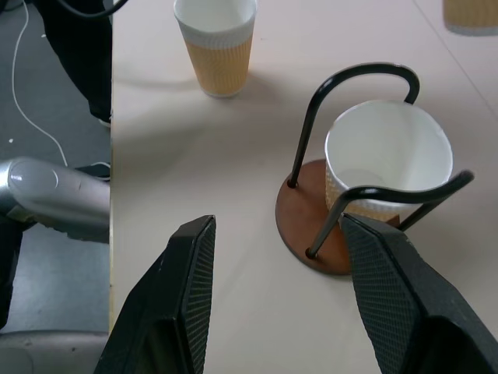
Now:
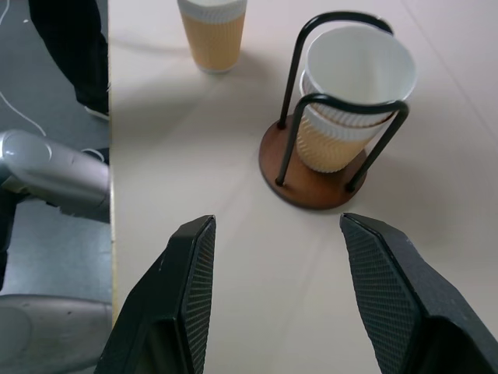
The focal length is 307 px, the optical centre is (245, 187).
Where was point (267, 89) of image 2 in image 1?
[277, 113]
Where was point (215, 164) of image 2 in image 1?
[221, 198]
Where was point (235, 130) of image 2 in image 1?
[243, 160]
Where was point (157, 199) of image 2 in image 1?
[160, 239]
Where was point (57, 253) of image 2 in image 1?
[71, 266]
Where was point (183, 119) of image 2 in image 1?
[188, 149]
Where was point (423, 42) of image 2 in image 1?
[448, 55]
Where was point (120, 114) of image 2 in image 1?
[121, 147]
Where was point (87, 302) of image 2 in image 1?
[93, 334]
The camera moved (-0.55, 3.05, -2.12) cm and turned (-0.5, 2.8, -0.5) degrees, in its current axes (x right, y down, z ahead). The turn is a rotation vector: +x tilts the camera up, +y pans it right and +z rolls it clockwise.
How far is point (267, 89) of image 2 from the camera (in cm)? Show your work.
Same point in image 1: (277, 113)
Lens distortion: small
Corrected for the turn = (277, 113) rotated by (0.5, -2.8, 0.5) degrees = (263, 111)
Disparity in y = 111 - 89 = 22 px
Pixels from centre = 111 - 187 = -76 px
Depth = (focal length * move down - pixels from centre * move ahead) / disparity = (307 * 3.05 - (-76) * (-2.12)) / 22 = (936.35 - 161.12) / 22 = 775.23 / 22 = 35.2 cm
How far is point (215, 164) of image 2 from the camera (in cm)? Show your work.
Same point in image 1: (221, 198)
Lens distortion: small
Corrected for the turn = (221, 198) rotated by (0.5, -2.8, 0.5) degrees = (206, 195)
Disparity in y = 195 - 164 = 31 px
Pixels from centre = 195 - 187 = 8 px
Depth = (focal length * move down - pixels from centre * move ahead) / disparity = (307 * 3.05 - 8 * (-2.12)) / 31 = (936.35 - (-16.96)) / 31 = 953.31 / 31 = 30.8 cm
